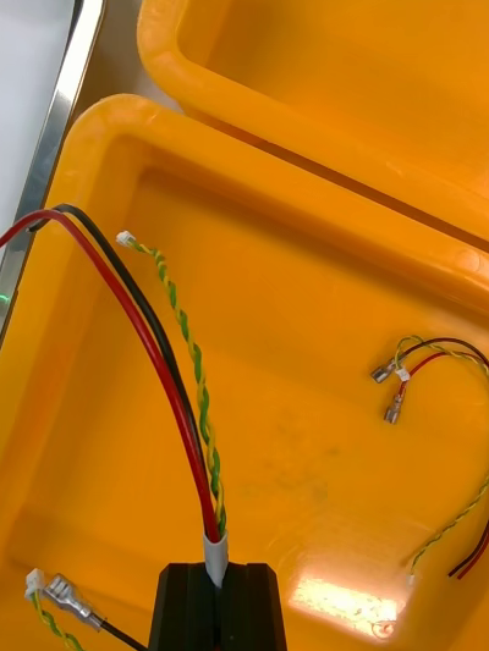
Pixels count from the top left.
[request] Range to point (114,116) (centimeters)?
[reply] 18.9 centimeters
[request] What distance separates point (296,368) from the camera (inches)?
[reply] 11.0 inches
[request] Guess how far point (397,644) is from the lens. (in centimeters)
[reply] 31.9 centimeters
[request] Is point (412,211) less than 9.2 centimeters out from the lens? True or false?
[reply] False
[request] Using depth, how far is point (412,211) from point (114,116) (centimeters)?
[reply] 12.6 centimeters
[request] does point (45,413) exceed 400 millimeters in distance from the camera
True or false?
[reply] False
